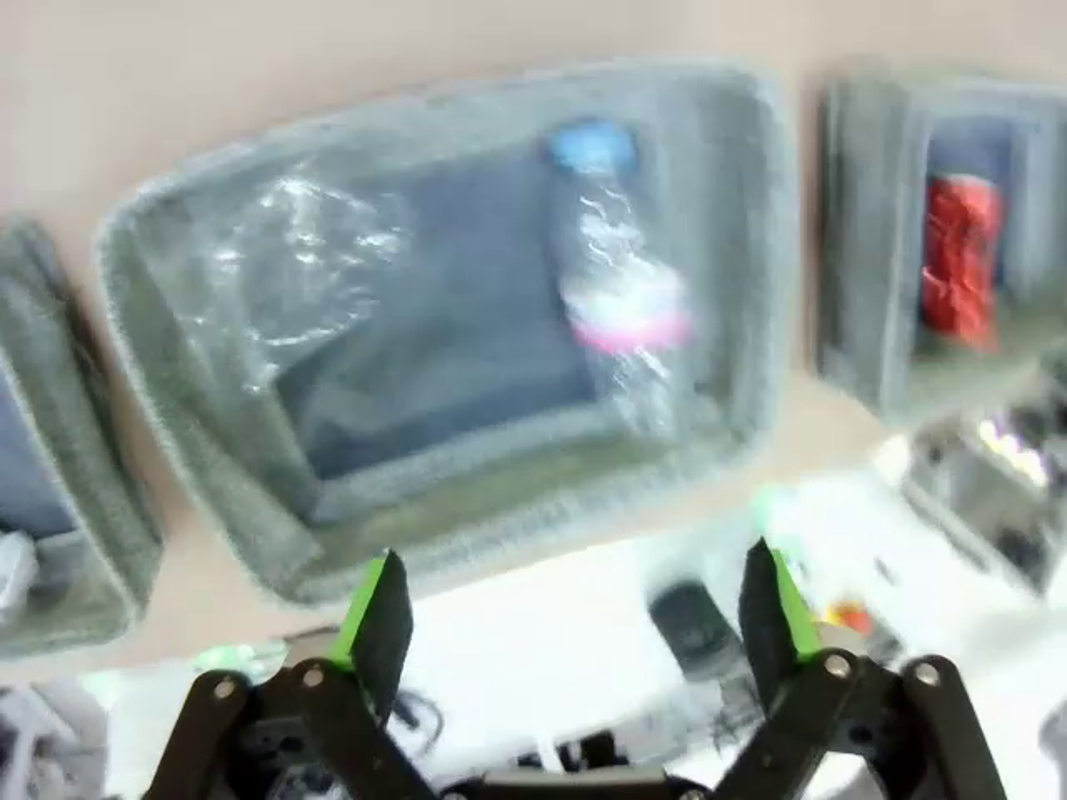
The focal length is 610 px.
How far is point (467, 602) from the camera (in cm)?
61.2
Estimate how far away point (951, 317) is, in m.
0.360
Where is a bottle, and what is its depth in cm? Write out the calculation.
Location: (624, 299)
Edge pixels: (564, 301), (668, 265)
Size in pixels = √((668 − 564)² + (301 − 265)²) = 110 px
Actual size ≈ 5.4 cm
Distance = focal length × actual size / size in pixels = 610 × 5.4 / 110 = 29.9 cm
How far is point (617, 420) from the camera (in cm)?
36.3
